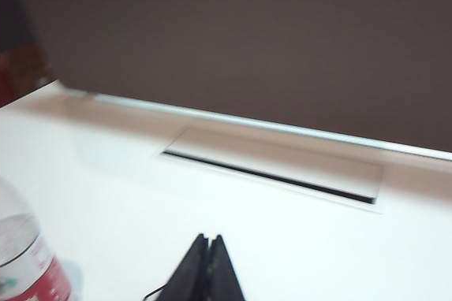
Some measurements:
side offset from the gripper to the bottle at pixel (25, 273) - Left by 18.6 centimetres.
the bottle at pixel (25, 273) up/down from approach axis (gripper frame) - Down by 20.4 centimetres.
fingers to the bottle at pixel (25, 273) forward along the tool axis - 12.8 centimetres.
